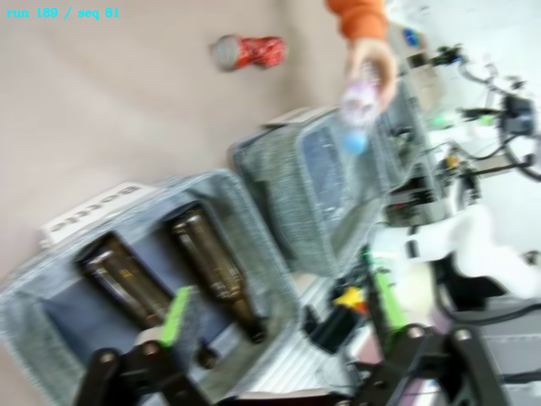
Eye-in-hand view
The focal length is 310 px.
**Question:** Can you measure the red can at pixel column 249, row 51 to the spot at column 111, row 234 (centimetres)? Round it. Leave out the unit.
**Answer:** 33

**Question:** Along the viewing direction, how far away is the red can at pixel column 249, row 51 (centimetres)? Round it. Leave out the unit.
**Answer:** 42

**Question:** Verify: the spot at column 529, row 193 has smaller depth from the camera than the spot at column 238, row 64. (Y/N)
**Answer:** N

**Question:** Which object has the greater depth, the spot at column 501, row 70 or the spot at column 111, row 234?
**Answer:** spot at column 501, row 70

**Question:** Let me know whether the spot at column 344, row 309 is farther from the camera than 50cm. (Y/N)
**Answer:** Y

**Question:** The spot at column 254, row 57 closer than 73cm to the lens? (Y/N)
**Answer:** Y

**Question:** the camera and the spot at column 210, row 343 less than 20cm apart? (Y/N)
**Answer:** N

